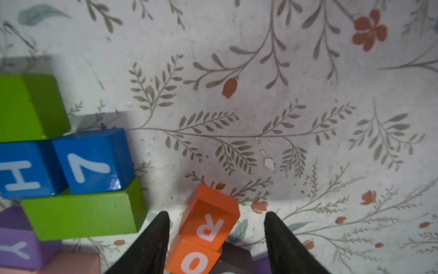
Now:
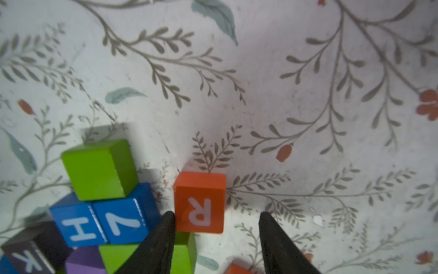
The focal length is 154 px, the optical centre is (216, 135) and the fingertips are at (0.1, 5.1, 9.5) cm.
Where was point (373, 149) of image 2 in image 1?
[316, 82]
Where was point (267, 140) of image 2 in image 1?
[211, 72]
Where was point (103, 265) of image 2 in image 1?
[30, 226]
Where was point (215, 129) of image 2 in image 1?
[154, 60]
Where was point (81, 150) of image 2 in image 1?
out of view
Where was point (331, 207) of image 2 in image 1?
[281, 148]
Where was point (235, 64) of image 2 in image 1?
out of view
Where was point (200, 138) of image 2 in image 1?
[138, 71]
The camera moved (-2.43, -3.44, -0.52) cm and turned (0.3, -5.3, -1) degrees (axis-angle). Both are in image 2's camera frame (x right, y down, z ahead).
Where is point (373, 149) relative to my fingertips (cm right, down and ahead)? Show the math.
Same point in image 1: (316, 82)
Lens distortion: small
With the camera's turn undone = (316, 82) rotated by (-0.3, 5.3, 1) degrees = (338, 81)
Shift in y = 81 − 149 = -68 px
Pixels from centre = 81 − 135 = -54 px
Depth = (focal length × move down − pixels from centre × move ahead) ÷ shift = (154 × (-3.44) − (-54) × (-0.52)) ÷ (-68) = (-529.76 − 28.08) ÷ (-68) = -557.84 ÷ (-68) = 8.2 cm
Right of the camera = (x − centre x) × depth ÷ focal length = (373 − 216) × 8.2 ÷ 154 = 8.4 cm
Down from the camera = (y − centre y) × depth ÷ focal length = (149 − 135) × 8.2 ÷ 154 = 0.7 cm
Offset = (right, down, depth) − fingertips = (8.4, 0.7, 8.2) − (0.1, 5.1, 9.5) = (8.3, -4.4, -1.3) cm
If I closed now, would that point be between the fingertips? no
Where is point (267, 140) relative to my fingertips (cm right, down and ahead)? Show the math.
Same point in image 1: (211, 72)
Lens distortion: small
With the camera's turn undone = (211, 72) rotated by (-0.3, 5.3, 1) degrees = (226, 73)
Shift in y = 73 − 140 = -67 px
Pixels from centre = 73 − 135 = -62 px
Depth = (focal length × move down − pixels from centre × move ahead) ÷ shift = (154 × (-3.44) − (-62) × (-0.52)) ÷ (-67) = (-529.76 − 32.24) ÷ (-67) = -562 ÷ (-67) = 8.4 cm
Right of the camera = (x − centre x) × depth ÷ focal length = (267 − 216) × 8.4 ÷ 154 = 2.8 cm
Down from the camera = (y − centre y) × depth ÷ focal length = (140 − 135) × 8.4 ÷ 154 = 0.3 cm
Offset = (right, down, depth) − fingertips = (2.8, 0.3, 8.4) − (0.1, 5.1, 9.5) = (2.7, -4.8, -1.1) cm
If I closed now, would that point be between the fingertips? no
